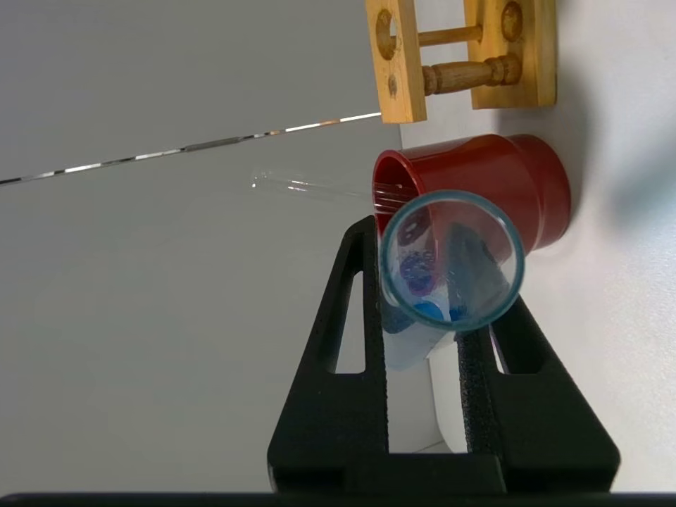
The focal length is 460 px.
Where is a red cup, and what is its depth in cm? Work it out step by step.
Position in the image: (495, 166)
Opposite edges: (421, 146), (569, 211)
Span in pixels = √((569 - 421)² + (211 - 146)²) = 162 px
True span ≈ 9.0 cm
Distance = focal length · true span / span in pixels = 460 · 9.0 / 162 = 25.6 cm
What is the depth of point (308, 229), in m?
0.45
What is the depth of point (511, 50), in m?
0.25
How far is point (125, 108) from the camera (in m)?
0.36
